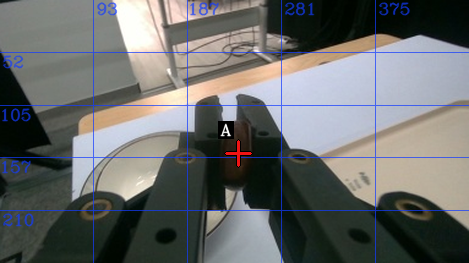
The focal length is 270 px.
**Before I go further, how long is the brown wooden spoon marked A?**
0.9 inches.

